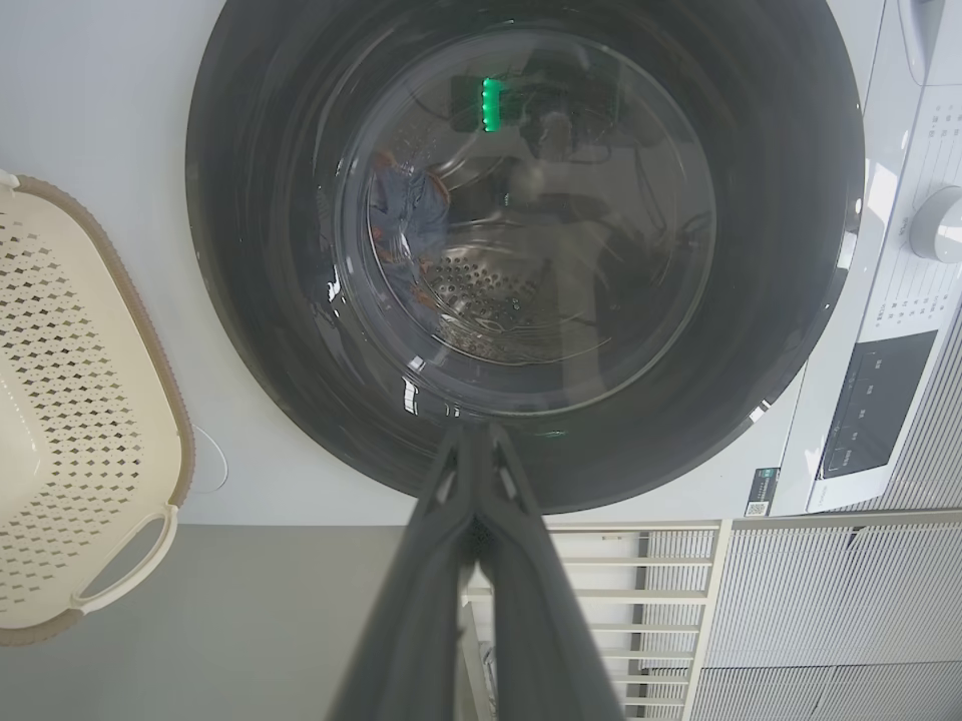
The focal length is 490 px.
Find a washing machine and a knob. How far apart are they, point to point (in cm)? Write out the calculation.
Washing machine: at (597, 223), depth ≈ 39.1 cm
Knob: at (954, 218), depth ≈ 35.4 cm
Difference across the image ≈ 26.3 cm
Depth difference = 39.1 − 35.4 = 3.7 cm
Distance = √(difference across the image² + depth difference²) = √(26.3² + 3.7²) = 26.6 cm
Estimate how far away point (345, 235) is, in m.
0.406
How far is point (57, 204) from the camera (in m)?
0.344
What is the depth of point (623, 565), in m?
1.789
